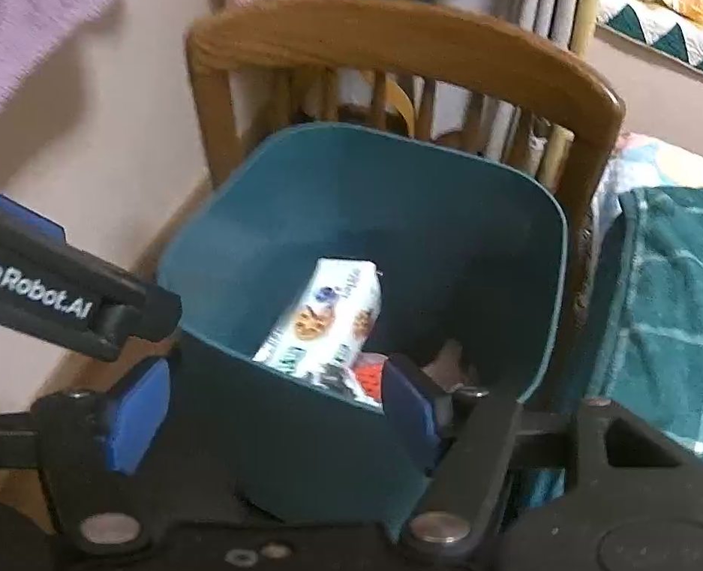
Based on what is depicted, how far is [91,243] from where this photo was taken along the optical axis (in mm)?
1039

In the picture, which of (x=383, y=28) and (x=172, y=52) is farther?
(x=172, y=52)

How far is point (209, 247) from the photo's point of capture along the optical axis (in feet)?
1.21

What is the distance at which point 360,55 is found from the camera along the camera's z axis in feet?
1.79

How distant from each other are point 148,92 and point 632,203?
36.97 inches

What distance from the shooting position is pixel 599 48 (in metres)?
1.32

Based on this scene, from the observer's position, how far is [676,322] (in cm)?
49.2

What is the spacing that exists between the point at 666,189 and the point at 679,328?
24.0 cm

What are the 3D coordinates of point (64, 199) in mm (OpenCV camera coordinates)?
(-523, -153, 917)

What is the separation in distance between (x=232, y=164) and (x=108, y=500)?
0.62 metres

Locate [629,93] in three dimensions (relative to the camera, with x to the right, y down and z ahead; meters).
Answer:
(0.810, -0.519, 1.385)

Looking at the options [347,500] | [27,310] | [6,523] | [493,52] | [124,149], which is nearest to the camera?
[6,523]

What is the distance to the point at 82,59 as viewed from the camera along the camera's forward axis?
32.93 inches

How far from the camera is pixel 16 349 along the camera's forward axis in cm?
90.2

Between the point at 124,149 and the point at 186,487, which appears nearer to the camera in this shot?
the point at 186,487

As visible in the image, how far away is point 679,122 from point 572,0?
1.776 feet

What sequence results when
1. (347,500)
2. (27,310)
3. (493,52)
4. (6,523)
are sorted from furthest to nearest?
(493,52), (347,500), (27,310), (6,523)

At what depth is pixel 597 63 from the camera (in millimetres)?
1351

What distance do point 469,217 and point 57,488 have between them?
1.347ft

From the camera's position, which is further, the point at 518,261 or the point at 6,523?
the point at 518,261

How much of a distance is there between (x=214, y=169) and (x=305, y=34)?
0.20m

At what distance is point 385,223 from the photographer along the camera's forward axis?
1.562 feet

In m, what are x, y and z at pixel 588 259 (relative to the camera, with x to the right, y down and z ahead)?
(0.375, -0.035, 0.825)
